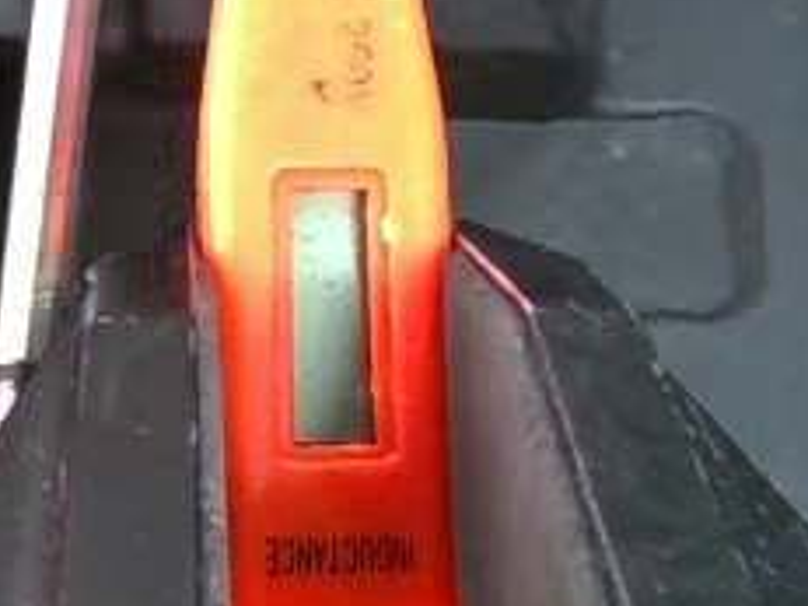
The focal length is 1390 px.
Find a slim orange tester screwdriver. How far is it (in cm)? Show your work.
Location: (323, 211)
Edges: (202, 184), (447, 176)
Apparent size = √((447 − 202)² + (184 − 176)²) = 245 px
Actual size ≈ 1.6 cm
Depth = focal length × actual size ÷ apparent size = 1390 × 1.6 ÷ 245 = 9.1 cm
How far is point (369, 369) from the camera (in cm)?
8.7
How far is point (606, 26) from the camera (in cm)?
12.9
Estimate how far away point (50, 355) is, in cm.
8.2
